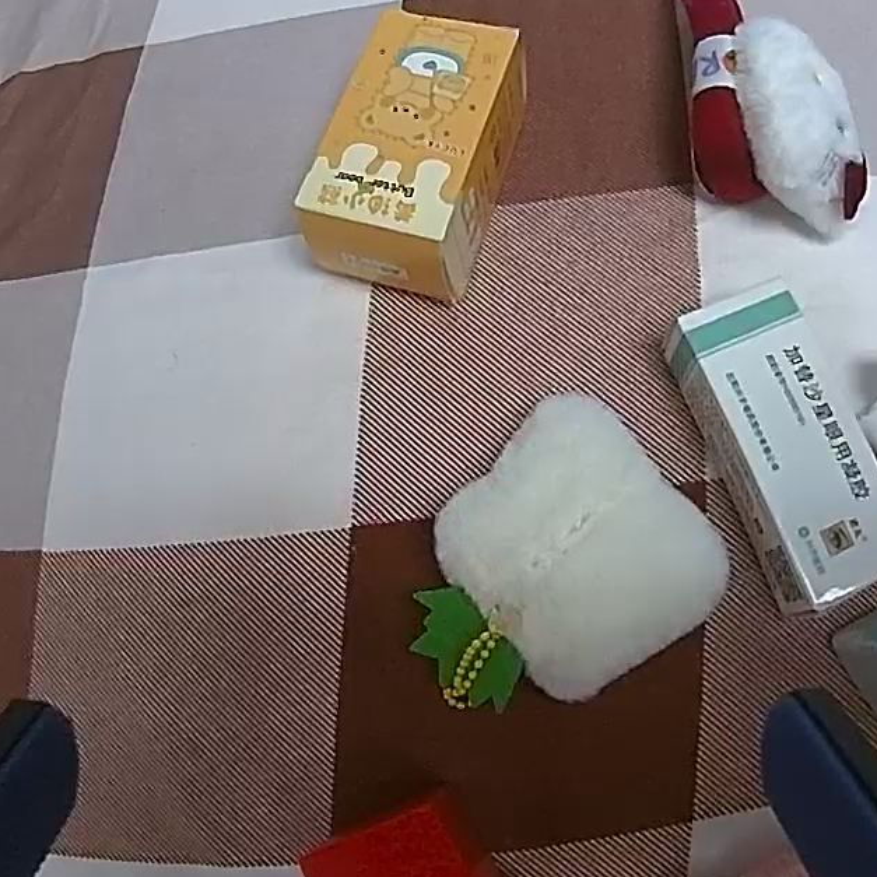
Operator: Compared with the right side of the image, does the left side show less or more of the white-green box at (781, 444)?
Robot: less
Operator: To spot the white-green box at (781, 444) near the beginning of an edge-to-edge sweep of the photo, should the sweep begin at the left or right edge?
Robot: right
Operator: If the cat plush at (767, 108) and the white puff at (578, 548) traded places, would the cat plush at (767, 108) end up to the left or right of the white puff at (578, 548)?
Robot: left
